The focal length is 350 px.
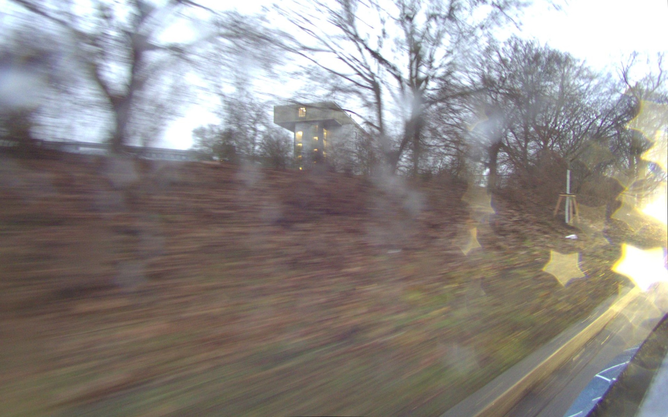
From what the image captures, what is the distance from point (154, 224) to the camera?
16.8ft

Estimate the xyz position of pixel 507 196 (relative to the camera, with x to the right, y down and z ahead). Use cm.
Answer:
(782, -33, 1517)

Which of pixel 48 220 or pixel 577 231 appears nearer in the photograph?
pixel 48 220

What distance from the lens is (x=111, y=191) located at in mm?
5500

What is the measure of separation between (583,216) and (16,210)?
805 inches

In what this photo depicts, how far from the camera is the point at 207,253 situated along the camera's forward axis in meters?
4.92

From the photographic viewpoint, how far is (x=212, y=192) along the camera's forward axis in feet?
22.1

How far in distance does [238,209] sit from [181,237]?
149 centimetres

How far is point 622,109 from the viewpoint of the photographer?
2531 cm

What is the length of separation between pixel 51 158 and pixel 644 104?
28.3m

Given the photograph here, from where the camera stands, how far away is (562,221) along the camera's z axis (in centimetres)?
1314

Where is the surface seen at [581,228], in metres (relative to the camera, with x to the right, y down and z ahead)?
(10.31, 0.95, 14.15)

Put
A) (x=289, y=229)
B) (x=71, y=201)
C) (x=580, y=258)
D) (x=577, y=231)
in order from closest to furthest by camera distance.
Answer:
1. (x=71, y=201)
2. (x=289, y=229)
3. (x=580, y=258)
4. (x=577, y=231)

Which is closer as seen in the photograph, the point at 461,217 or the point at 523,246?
the point at 523,246

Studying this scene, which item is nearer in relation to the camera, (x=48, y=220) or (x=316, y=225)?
(x=48, y=220)

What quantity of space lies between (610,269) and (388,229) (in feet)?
15.7

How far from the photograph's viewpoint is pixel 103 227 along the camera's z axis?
466 centimetres

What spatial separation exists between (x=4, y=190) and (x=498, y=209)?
13050mm

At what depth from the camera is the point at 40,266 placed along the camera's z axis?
3.59 m

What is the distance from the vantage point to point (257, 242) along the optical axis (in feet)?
17.8

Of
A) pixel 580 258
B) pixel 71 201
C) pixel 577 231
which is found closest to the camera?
pixel 71 201

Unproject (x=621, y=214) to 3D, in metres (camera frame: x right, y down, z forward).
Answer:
(17.36, 0.59, 20.55)

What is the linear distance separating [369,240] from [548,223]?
9.13 metres
